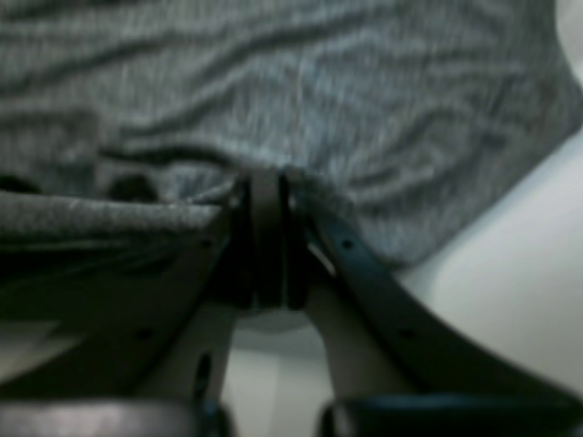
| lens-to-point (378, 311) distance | 6.2 cm |
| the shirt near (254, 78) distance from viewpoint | 20.9 cm |
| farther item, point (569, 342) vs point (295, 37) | point (295, 37) |
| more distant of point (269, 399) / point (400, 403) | point (269, 399) |
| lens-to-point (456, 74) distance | 21.7 cm |
